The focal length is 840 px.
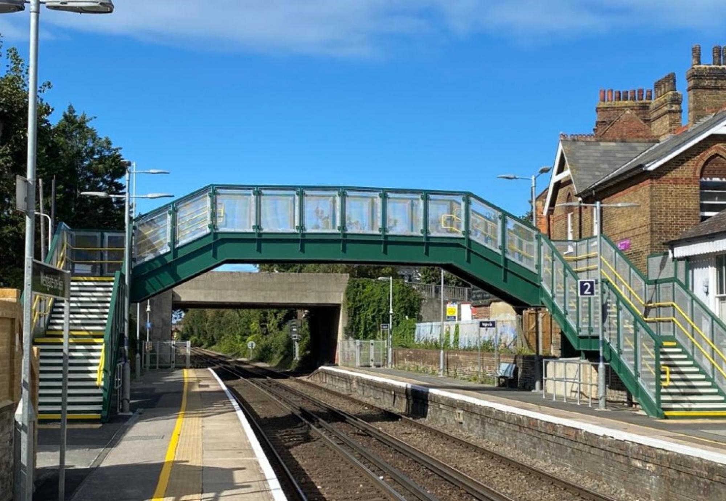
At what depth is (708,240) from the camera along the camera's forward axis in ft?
66.7

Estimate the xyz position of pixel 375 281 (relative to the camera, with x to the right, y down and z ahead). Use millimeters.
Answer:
(751, 1840, 50344)

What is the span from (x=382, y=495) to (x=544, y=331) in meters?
20.7

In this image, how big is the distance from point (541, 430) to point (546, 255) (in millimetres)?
8277

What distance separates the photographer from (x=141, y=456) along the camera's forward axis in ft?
45.7

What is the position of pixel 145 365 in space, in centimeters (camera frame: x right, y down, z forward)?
(-1311, 691, 5047)

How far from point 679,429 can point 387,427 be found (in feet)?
28.4

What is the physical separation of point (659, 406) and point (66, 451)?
11377 mm

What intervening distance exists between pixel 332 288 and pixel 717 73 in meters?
27.7

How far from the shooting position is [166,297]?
53.2 m

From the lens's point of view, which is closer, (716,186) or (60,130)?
(716,186)

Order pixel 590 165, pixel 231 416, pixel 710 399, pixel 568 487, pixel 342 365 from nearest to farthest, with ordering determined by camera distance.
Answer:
pixel 568 487 < pixel 710 399 < pixel 231 416 < pixel 590 165 < pixel 342 365

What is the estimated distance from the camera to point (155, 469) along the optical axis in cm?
1260

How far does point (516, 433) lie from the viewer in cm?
1659

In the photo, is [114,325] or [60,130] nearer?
[114,325]

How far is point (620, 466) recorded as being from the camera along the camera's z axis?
12.6 meters

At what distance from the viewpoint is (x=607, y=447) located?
12984 millimetres

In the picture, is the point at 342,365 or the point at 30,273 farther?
the point at 342,365

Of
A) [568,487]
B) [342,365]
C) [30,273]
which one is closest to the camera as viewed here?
[30,273]

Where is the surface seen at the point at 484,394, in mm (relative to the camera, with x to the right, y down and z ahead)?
(3349, 3992, 23219)

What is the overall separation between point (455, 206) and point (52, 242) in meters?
10.5

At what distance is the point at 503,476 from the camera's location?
14.1 meters

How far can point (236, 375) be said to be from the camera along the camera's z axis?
50.9 metres
